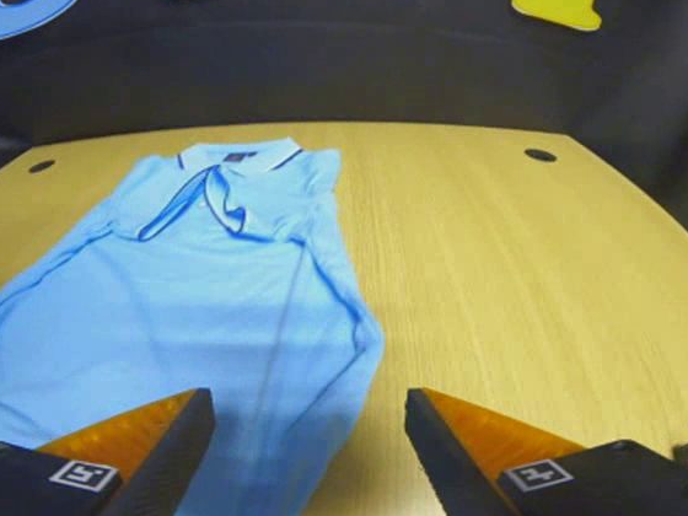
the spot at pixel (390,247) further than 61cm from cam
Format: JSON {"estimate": false}
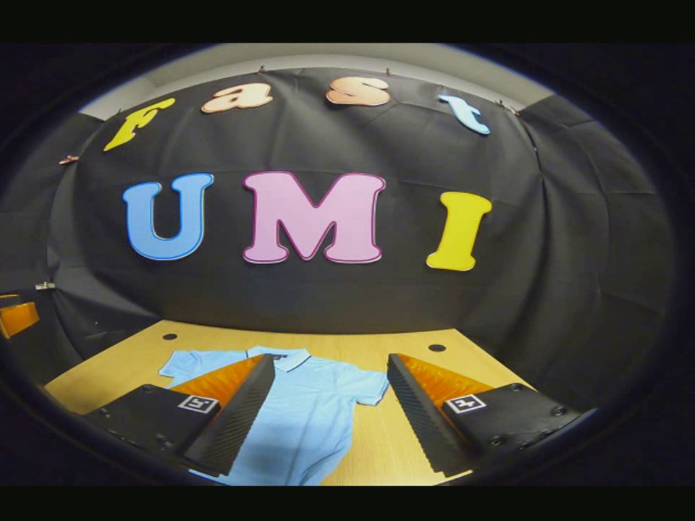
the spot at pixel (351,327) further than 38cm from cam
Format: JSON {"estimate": true}
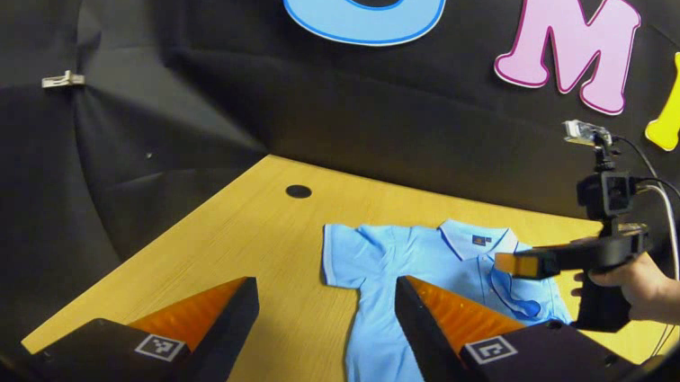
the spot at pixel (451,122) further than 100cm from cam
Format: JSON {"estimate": false}
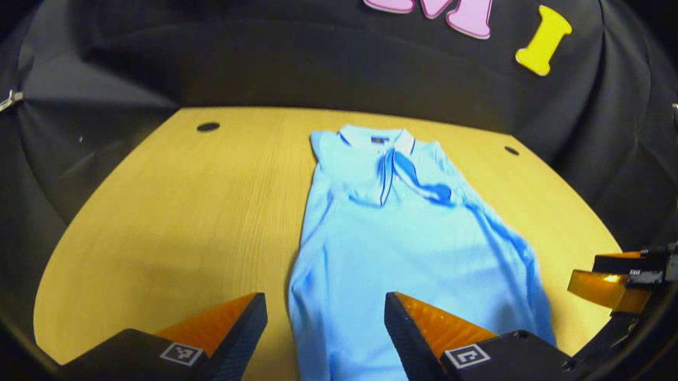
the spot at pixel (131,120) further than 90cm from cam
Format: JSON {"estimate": false}
